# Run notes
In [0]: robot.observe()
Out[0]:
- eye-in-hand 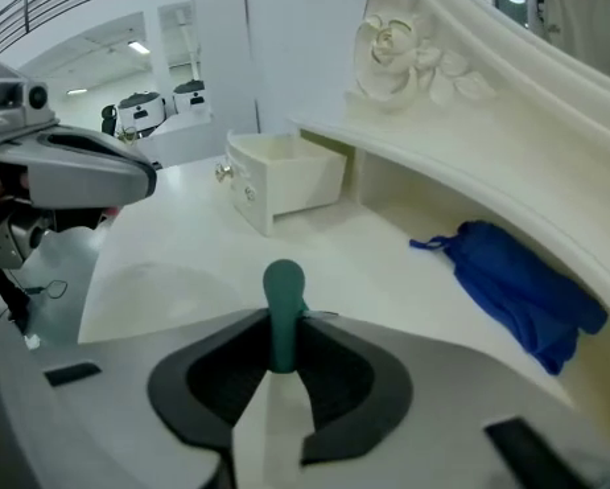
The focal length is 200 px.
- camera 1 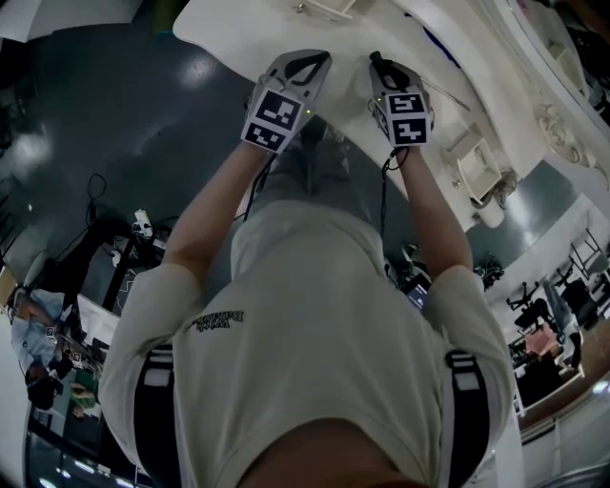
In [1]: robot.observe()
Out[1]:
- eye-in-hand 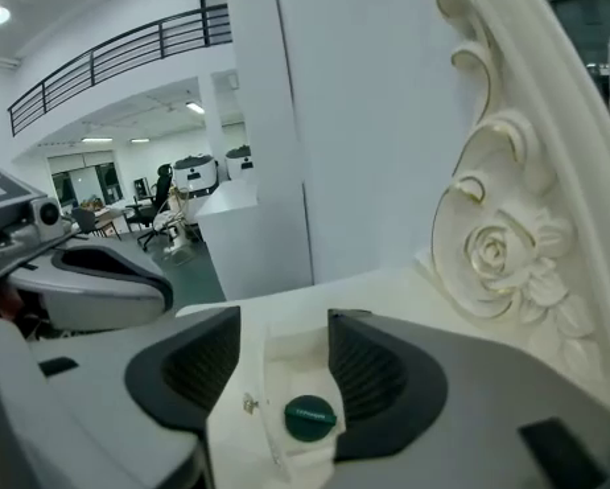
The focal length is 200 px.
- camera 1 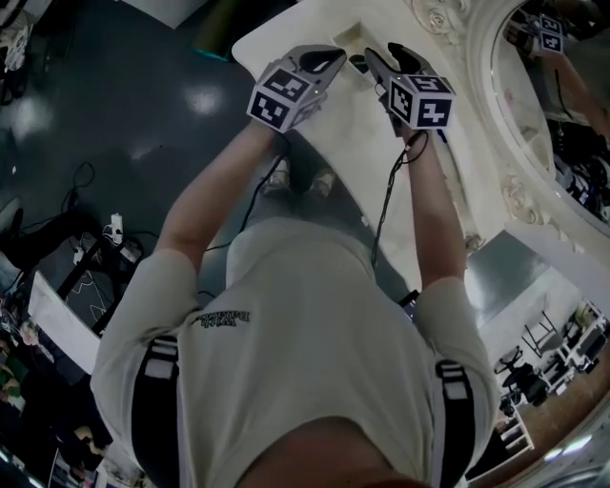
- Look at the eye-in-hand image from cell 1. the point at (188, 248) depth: 238.3 cm
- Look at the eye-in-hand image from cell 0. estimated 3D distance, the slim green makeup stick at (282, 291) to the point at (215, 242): 11.4 cm
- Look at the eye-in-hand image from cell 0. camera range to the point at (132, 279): 14.9 cm
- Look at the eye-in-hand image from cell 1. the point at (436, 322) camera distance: 20.8 cm
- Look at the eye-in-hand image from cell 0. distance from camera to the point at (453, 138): 18.3 cm
